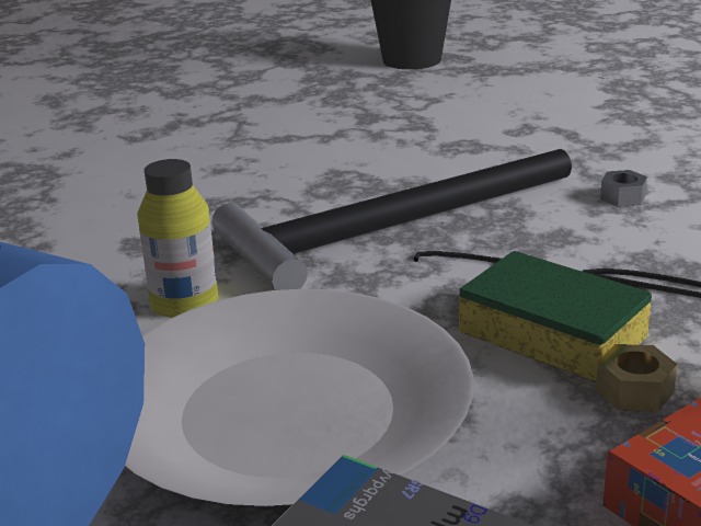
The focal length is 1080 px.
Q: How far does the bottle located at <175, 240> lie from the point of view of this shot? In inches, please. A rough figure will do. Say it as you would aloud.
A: twenty-seven inches
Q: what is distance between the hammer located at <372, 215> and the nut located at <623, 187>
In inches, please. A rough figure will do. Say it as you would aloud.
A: eight inches
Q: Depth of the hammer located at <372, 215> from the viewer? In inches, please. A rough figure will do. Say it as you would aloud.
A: thirty-two inches
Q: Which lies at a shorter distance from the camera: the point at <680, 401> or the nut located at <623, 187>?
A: the point at <680, 401>
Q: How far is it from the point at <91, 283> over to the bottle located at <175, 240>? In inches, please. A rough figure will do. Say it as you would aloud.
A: fourteen inches
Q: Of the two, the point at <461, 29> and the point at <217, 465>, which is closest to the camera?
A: the point at <217, 465>
